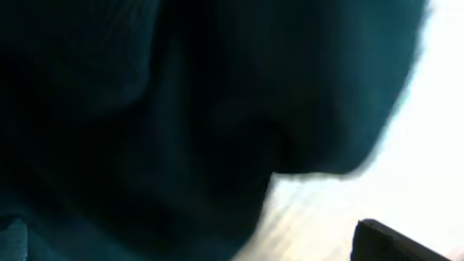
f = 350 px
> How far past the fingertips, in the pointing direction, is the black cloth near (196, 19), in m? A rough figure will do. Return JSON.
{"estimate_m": 0.04}
